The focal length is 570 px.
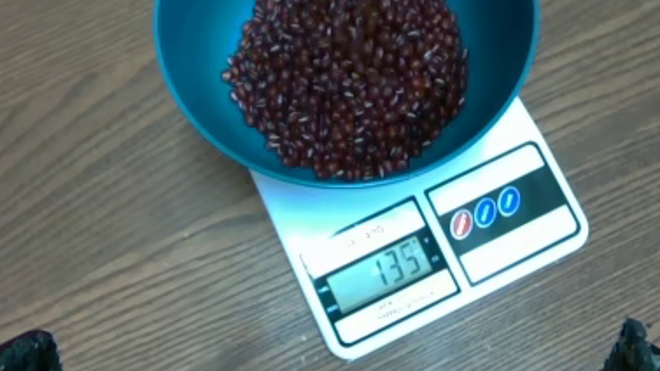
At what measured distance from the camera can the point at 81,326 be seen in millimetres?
314

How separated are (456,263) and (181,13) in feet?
0.605

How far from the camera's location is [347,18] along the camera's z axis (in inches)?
11.82

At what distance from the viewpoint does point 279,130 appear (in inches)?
11.49

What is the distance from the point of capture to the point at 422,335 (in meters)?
0.304

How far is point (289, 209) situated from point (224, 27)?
10.2 cm

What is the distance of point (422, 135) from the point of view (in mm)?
288

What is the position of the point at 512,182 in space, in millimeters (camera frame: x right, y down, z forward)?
(98, -2, 304)

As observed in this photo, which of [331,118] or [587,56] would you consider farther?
[587,56]

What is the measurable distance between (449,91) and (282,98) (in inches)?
3.40

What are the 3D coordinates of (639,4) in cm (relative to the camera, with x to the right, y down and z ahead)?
(19.5, -11.4, 34.8)

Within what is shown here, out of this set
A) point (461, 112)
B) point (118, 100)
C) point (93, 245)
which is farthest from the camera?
point (118, 100)

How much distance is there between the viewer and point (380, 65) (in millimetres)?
293

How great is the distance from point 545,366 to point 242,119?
0.667 feet

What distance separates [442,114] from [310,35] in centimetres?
8.1

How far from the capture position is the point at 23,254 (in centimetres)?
32.7

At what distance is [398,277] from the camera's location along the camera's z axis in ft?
0.972

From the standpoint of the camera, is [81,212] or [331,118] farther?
[81,212]

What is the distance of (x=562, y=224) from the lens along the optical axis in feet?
0.984

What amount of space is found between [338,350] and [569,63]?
0.217 meters

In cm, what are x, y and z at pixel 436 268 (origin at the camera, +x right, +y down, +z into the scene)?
(5.6, 4.3, 29.7)

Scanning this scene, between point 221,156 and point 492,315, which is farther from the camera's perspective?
point 221,156

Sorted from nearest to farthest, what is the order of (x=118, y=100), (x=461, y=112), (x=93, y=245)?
(x=461, y=112) → (x=93, y=245) → (x=118, y=100)
